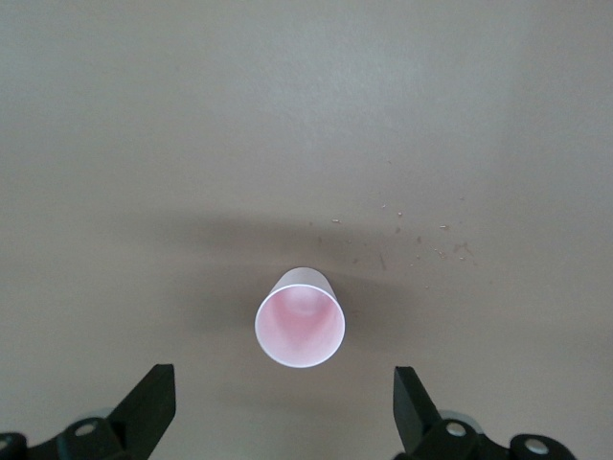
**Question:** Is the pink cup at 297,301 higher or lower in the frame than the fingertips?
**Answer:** higher

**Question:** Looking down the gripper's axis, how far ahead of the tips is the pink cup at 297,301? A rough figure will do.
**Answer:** 9 in

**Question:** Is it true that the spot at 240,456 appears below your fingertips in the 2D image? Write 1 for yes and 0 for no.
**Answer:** 1

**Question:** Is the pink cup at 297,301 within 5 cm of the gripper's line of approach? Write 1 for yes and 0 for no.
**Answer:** 1

